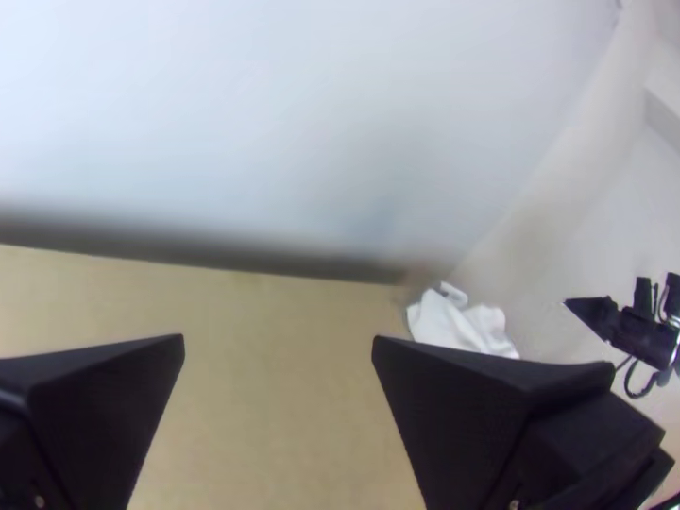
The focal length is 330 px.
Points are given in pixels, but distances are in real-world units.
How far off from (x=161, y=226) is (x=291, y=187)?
0.876 feet

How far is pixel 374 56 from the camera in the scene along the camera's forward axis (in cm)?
48.7

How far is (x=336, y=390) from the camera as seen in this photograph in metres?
0.402

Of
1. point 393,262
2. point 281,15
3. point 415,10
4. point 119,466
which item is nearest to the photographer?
point 119,466

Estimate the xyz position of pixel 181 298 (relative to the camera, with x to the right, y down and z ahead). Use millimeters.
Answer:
(-196, 55, 370)

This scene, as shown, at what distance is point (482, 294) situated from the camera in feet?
3.829

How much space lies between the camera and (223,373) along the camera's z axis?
0.330m

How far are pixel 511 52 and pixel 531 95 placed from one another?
17.3 cm

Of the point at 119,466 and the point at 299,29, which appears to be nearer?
the point at 119,466

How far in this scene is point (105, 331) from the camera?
27.8cm

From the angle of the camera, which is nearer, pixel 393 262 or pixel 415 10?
pixel 415 10

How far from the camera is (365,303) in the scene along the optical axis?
57.8 centimetres

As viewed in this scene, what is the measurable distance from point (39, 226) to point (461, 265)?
1.296 meters

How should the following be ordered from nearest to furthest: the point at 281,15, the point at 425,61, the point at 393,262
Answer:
the point at 281,15
the point at 425,61
the point at 393,262

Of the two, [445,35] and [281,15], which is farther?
[445,35]

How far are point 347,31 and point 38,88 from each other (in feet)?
1.632

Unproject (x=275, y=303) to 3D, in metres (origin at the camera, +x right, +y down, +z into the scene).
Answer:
(-0.092, 0.070, 0.458)

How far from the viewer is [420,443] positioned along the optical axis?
78mm

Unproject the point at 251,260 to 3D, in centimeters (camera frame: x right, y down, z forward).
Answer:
(-20.0, 1.2, 72.3)

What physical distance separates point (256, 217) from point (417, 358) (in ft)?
1.962

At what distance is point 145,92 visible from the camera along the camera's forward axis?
37.9 cm

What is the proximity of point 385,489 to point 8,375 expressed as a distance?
1.351ft

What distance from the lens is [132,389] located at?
62 millimetres
